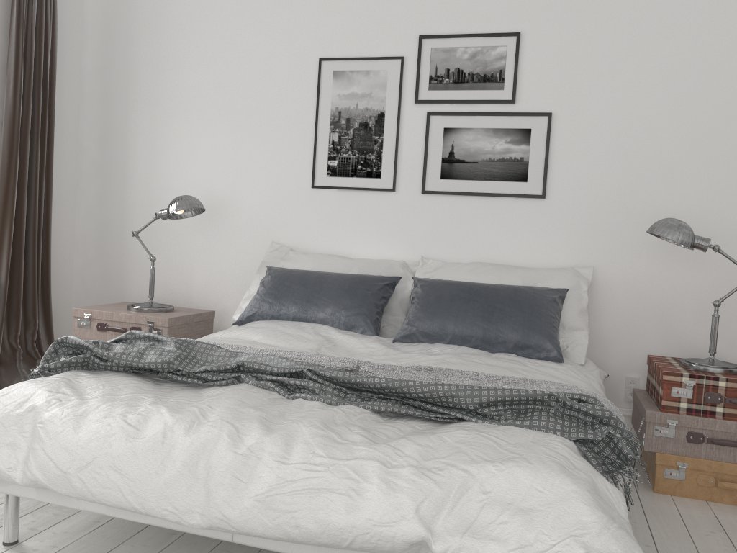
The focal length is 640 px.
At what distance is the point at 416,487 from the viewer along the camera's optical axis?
1524 millimetres

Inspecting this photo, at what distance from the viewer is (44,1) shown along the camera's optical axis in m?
4.00

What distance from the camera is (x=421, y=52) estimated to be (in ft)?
12.5

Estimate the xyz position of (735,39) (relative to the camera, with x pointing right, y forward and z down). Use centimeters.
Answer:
(193, 336, -124)

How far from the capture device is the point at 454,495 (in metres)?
1.52

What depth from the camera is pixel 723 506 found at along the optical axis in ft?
9.07

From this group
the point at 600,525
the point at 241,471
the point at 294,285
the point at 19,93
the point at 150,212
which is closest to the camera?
the point at 600,525

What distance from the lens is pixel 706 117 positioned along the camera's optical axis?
3409 millimetres

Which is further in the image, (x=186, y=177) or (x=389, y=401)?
(x=186, y=177)

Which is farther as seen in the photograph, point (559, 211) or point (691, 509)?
point (559, 211)

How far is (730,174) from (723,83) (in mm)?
486

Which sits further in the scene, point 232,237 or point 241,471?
point 232,237

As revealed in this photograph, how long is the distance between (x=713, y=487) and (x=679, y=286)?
3.65ft

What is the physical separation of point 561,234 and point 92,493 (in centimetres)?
278

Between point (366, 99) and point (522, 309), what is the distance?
1.67 m

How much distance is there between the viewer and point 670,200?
347 centimetres

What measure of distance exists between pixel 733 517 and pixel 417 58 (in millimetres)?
2870

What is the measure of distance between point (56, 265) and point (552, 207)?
131 inches

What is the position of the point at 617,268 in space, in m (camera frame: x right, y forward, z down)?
(1.39, 3.56, -0.05)

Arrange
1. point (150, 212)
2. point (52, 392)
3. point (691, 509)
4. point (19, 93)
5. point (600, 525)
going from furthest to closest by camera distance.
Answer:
point (150, 212)
point (19, 93)
point (691, 509)
point (52, 392)
point (600, 525)

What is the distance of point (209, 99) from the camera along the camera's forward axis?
4.24 meters

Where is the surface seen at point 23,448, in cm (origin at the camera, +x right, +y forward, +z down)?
(-100, 186, 50)

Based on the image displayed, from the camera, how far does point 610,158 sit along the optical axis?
3550 millimetres
